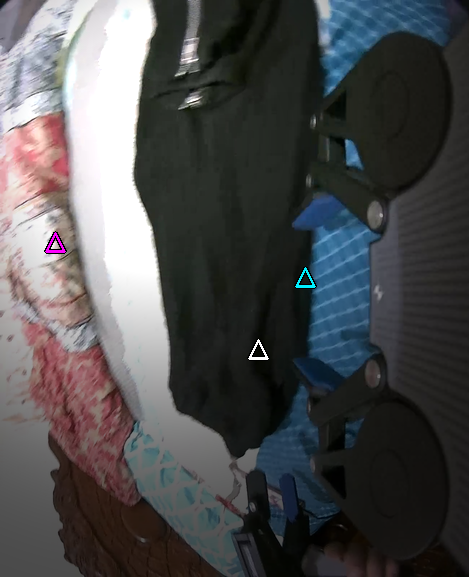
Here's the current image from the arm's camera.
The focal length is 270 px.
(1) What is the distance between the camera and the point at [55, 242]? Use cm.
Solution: About 54.7 centimeters
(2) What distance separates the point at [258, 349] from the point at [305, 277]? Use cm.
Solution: About 7.7 centimeters
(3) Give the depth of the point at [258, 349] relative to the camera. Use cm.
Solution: About 23.0 centimeters
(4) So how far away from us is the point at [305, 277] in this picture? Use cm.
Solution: About 19.5 centimeters
